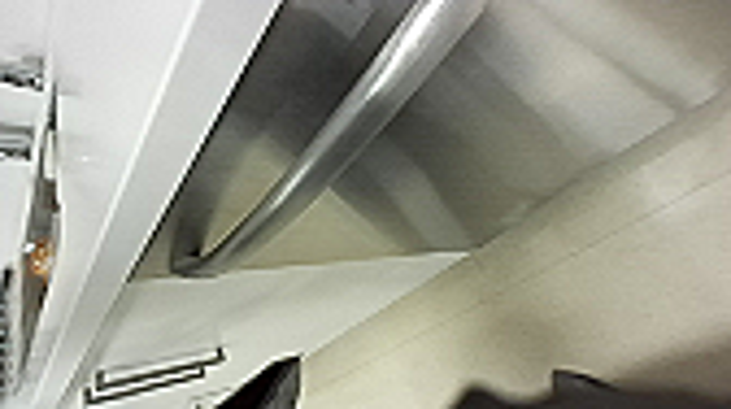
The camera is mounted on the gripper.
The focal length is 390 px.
<question>Would you say the point at (606,237) sits under 600 mm away from the camera?</question>
<answer>no</answer>
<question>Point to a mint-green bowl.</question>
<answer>I can't answer that: there isn't a mint-green bowl in the photo.</answer>
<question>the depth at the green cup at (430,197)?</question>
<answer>I'd need a view that shows the green cup, and this one doesn't.</answer>
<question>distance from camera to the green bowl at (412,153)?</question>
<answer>I can't see the green bowl here.</answer>
<question>How far away from the viewer does the point at (637,224) sit?</question>
<answer>about 783 mm</answer>
